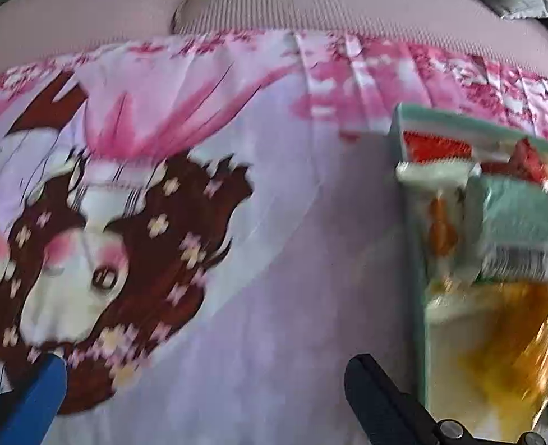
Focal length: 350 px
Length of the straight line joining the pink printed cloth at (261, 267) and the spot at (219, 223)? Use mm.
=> about 40 millimetres
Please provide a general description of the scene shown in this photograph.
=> A pink and lavender cloth printed with an illustrated figure and small flowers covers most of the view. On the right stands an open container with a pale green rim, holding several packaged items. The rounded tips of the gripper are visible along the bottom edge.
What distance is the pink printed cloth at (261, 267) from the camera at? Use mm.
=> about 198 millimetres
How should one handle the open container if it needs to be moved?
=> It should be held by its sides and kept level so that its contents do not spill.
